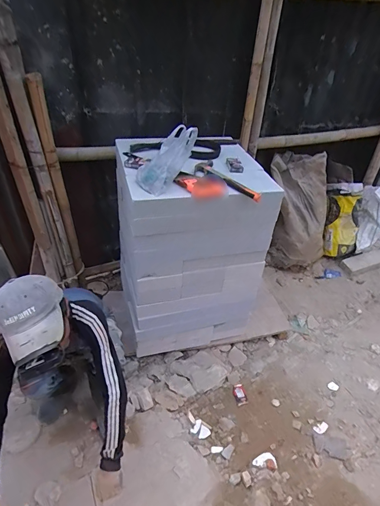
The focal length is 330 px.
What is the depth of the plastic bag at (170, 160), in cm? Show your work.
Edges: (196, 127), (144, 190)
Physical size ≈ 30.6 cm
Apparent size = √((196 − 144)² + (190 − 127)²) = 82 px
Depth = focal length × physical size / apparent size = 330 × 30.6 / 82 = 123.1 cm
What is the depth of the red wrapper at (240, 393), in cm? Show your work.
Edges: (236, 384), (243, 404)
Physical size ≈ 10.4 cm
Apparent size = √((243 − 236)² + (404 − 384)²) = 21 px
Depth = focal length × physical size / apparent size = 330 × 10.4 / 21 = 163.4 cm
